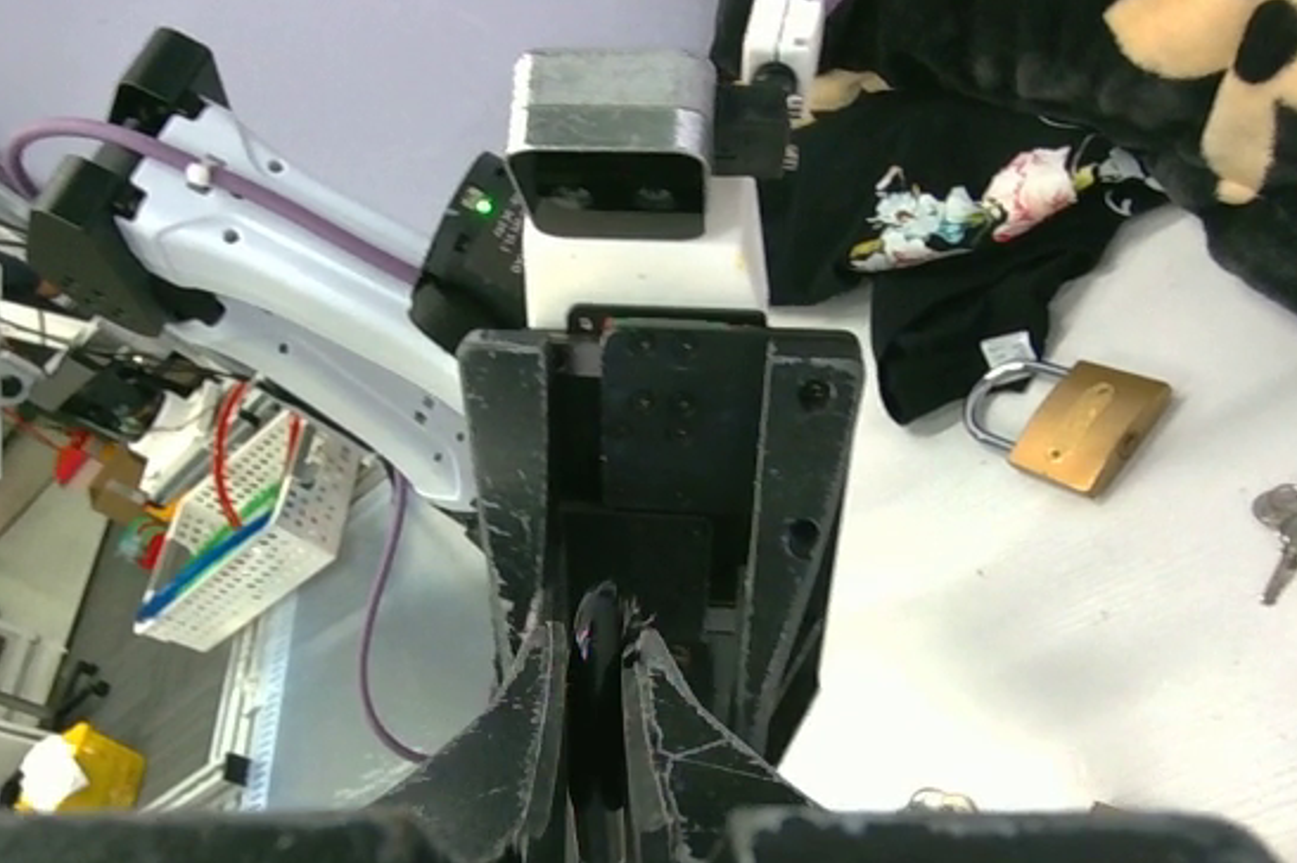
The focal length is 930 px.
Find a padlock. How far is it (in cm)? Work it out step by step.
Pixel: (1099, 411)
Edge pixels: (1037, 476), (1083, 361)
Span in the image = √((1083 − 1037)² + (476 − 361)²) = 124 px
True span ≈ 6.7 cm
Distance from the camera = focal length × true span / span in the image = 930 × 6.7 / 124 = 50.2 cm
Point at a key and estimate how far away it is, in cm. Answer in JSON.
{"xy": [1279, 501], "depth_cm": 39.9}
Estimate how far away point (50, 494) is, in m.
4.885
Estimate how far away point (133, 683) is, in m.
3.502
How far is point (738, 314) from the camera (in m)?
0.219
